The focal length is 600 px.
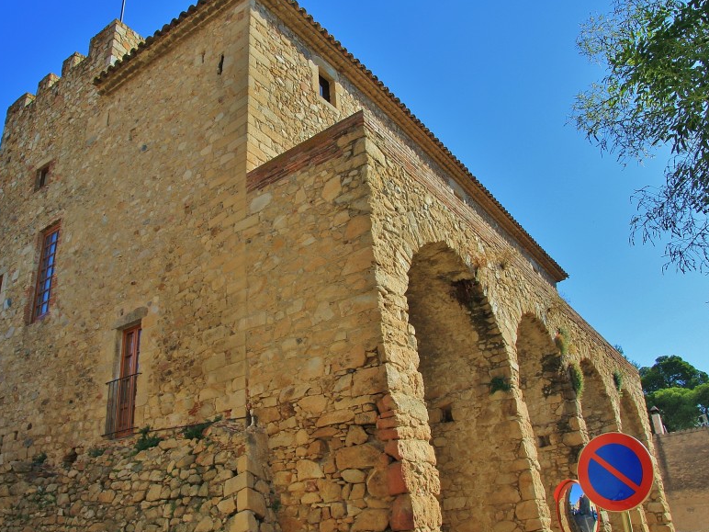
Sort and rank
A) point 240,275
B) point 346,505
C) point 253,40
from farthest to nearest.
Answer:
point 253,40
point 240,275
point 346,505

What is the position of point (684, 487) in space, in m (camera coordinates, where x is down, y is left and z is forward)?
(9.17, -13.67, 26.47)

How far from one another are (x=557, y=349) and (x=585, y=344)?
2.22m

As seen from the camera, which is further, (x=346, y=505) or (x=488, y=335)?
(x=488, y=335)

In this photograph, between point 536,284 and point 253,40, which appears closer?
point 253,40

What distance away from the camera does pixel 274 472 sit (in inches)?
269

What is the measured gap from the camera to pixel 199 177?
9211mm

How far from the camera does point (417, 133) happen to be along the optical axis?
43.8ft

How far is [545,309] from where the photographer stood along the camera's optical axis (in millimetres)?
11693

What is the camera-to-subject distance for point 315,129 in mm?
10425

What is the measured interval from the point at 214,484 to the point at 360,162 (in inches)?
162

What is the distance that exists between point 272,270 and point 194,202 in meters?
2.34

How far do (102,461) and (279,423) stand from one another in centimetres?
345

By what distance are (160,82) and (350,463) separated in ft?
26.5

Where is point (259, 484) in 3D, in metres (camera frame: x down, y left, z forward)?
(2.41, 1.05, 6.69)

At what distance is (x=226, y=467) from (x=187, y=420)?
1.21 metres

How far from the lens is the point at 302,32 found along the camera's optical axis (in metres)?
10.7

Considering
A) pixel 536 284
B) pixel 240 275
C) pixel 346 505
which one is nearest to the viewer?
pixel 346 505

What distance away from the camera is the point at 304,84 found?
1041cm

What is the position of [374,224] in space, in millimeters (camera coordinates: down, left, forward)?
(-473, -219, 6882)

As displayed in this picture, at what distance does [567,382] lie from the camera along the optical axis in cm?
1118

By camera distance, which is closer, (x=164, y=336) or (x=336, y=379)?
(x=336, y=379)

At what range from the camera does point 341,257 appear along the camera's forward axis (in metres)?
6.97
